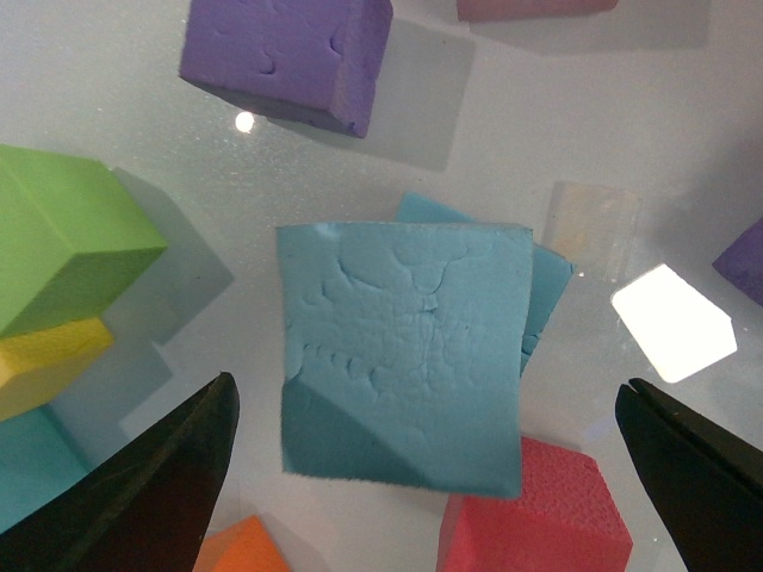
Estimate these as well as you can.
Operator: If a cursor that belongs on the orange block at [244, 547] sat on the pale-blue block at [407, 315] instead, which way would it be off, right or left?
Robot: Right
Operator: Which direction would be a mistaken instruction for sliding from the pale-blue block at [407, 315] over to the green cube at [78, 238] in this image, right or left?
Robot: Right
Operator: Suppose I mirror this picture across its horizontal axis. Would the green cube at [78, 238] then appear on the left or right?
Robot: Left
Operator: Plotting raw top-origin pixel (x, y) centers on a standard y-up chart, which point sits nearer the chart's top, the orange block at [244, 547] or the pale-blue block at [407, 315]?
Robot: The orange block
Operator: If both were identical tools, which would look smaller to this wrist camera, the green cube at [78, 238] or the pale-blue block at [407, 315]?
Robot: The green cube
